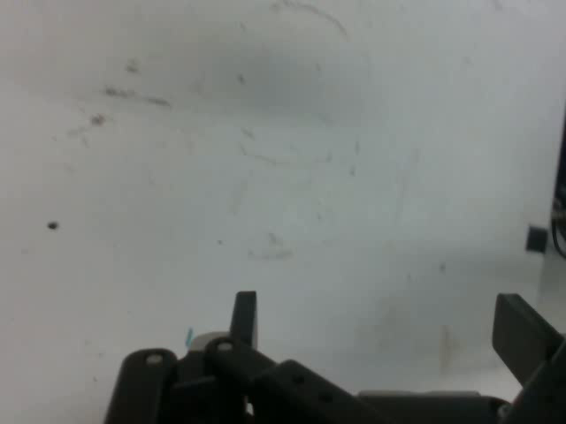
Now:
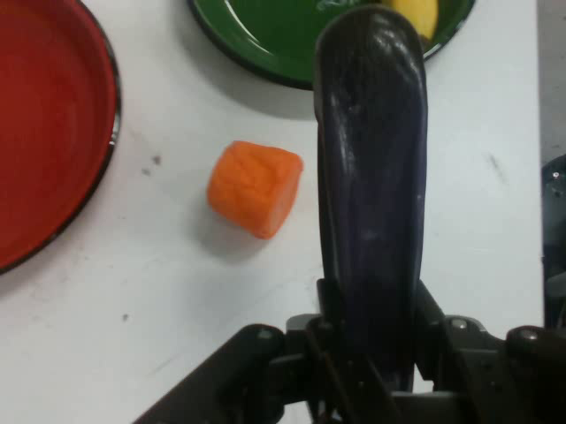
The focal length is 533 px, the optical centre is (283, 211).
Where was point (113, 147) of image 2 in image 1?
out of view
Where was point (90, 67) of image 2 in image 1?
out of view
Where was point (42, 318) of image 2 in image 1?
out of view
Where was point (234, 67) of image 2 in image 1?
out of view
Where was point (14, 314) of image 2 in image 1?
out of view
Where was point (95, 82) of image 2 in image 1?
out of view
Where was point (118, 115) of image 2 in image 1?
out of view
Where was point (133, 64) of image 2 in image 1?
out of view
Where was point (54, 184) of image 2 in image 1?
out of view
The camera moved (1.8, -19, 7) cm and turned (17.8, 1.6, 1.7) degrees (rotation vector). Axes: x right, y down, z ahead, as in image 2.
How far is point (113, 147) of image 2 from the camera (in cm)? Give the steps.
Match in image 1: out of view, so can't triangulate
Depth by eye ≈ 36.1 cm
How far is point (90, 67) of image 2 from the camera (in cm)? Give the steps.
Match in image 1: out of view, so can't triangulate
Depth by eye ≈ 38.5 cm
